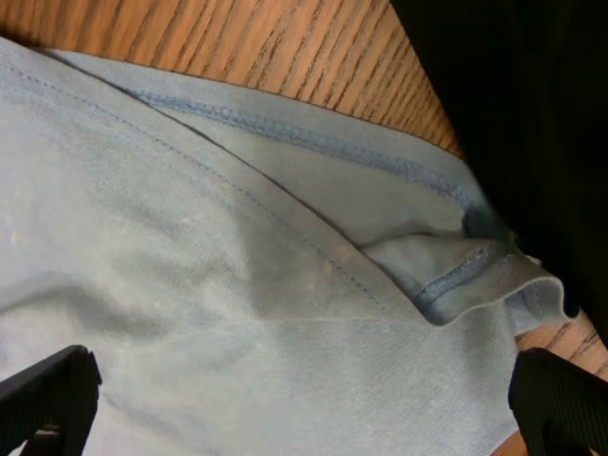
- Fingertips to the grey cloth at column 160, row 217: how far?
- It measures 9.7 cm.
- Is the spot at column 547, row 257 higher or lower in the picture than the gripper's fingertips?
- In the picture, the spot at column 547, row 257 appears higher than the gripper's fingertips.
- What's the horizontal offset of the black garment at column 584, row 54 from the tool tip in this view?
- Maybe 7.8 cm to the right.
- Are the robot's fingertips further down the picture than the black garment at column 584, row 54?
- Yes.
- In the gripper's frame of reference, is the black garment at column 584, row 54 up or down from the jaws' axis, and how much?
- That's 5.9 cm up, gripper frame.
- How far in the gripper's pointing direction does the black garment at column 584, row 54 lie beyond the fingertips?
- 5.8 cm in the pointing direction.
